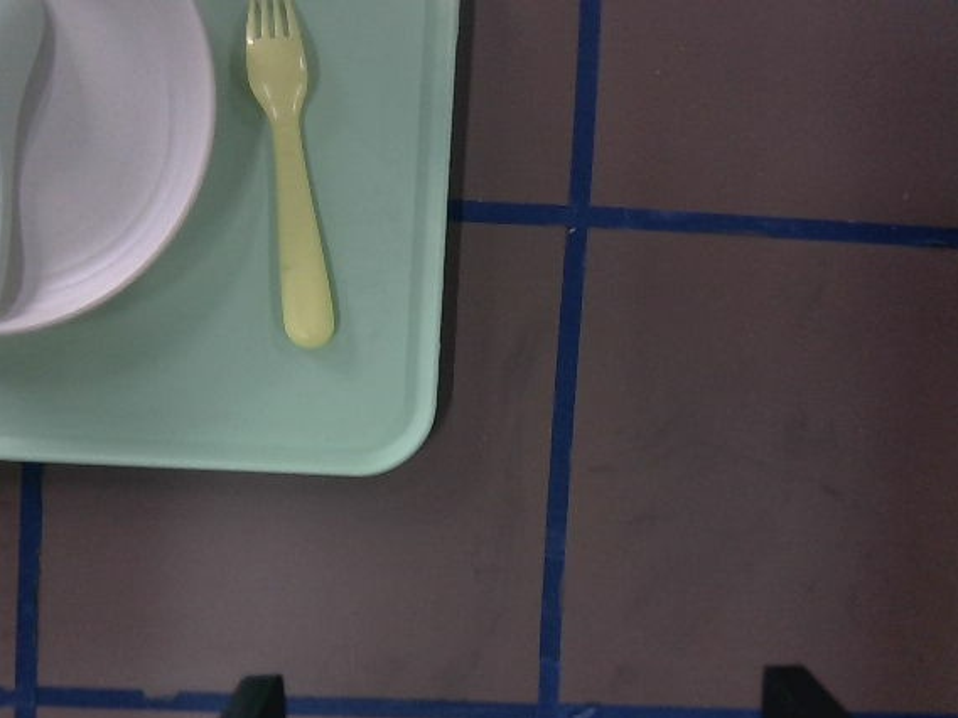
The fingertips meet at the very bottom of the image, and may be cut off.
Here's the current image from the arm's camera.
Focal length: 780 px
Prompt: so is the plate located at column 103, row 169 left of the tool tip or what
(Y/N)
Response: Y

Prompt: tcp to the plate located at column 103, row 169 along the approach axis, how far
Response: 20 centimetres

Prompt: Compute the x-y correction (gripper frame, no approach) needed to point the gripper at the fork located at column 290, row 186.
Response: left by 9 centimetres, then up by 14 centimetres

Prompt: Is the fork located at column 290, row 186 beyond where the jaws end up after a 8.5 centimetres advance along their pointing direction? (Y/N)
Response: Y

